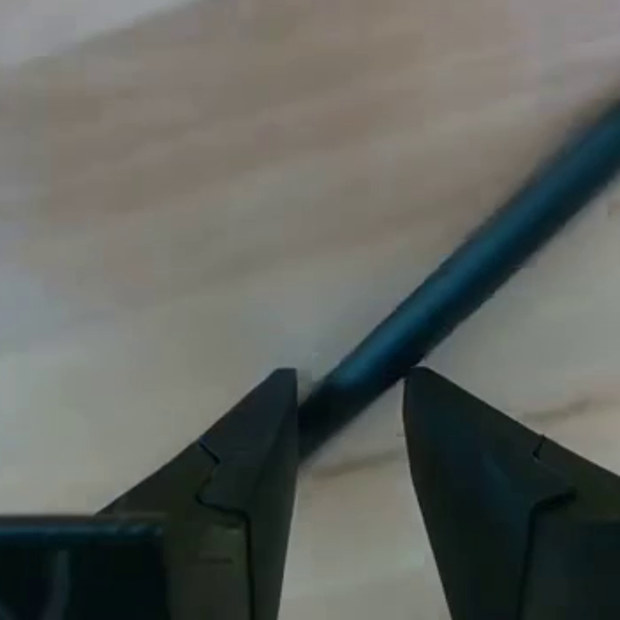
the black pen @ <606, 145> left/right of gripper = right
